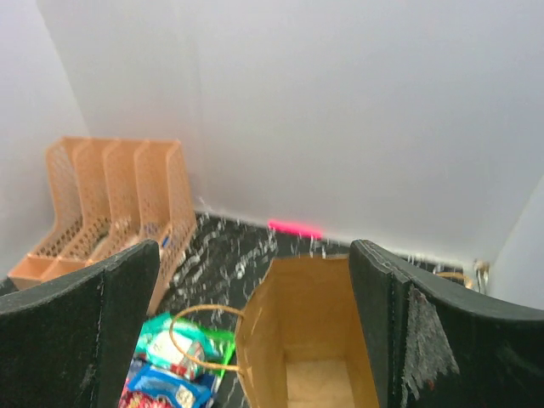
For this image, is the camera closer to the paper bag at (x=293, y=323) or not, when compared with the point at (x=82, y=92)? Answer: yes
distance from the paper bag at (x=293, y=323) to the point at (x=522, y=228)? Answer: roughly 0.541 m
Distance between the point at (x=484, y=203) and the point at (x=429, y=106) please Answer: roughly 0.267 m
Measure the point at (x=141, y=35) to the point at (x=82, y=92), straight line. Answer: roughly 0.295 m
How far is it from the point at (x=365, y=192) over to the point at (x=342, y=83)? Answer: roughly 0.276 m
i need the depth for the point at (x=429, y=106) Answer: roughly 0.679 m
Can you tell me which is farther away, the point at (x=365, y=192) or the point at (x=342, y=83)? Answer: the point at (x=365, y=192)
